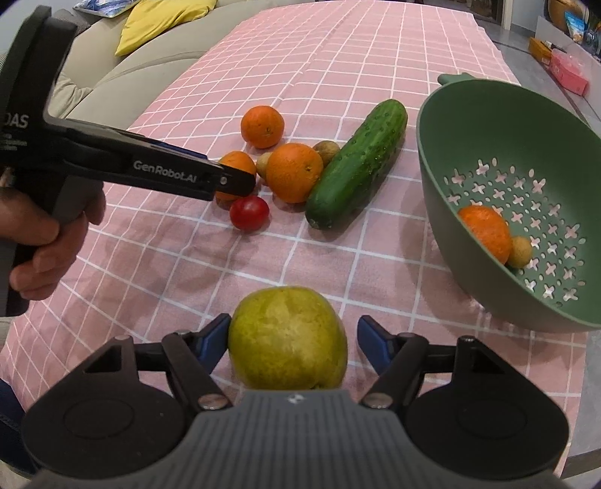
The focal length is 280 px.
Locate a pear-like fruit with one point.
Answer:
[287, 340]

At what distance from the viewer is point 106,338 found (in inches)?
7.89

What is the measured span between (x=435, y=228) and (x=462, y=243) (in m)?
0.03

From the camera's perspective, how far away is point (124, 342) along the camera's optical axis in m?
0.07

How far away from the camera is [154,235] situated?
0.24m

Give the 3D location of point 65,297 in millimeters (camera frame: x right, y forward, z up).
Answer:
(-267, 234, -50)

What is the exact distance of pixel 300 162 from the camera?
196mm

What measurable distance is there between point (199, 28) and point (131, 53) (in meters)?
0.43

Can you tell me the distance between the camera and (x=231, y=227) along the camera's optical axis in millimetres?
227

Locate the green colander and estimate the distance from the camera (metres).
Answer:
(451, 158), 0.194 metres

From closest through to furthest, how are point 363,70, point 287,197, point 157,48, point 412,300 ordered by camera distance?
point 412,300 → point 287,197 → point 363,70 → point 157,48

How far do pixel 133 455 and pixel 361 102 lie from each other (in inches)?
13.38

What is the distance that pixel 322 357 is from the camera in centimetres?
10.2

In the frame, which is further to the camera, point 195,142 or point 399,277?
point 195,142

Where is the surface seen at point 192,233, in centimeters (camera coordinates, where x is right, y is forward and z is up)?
(-9.5, 23.3, 1.8)

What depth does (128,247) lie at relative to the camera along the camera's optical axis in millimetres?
244

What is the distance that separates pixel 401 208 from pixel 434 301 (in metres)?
0.08

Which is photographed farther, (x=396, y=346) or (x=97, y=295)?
(x=97, y=295)

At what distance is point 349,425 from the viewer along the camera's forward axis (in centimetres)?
4.8
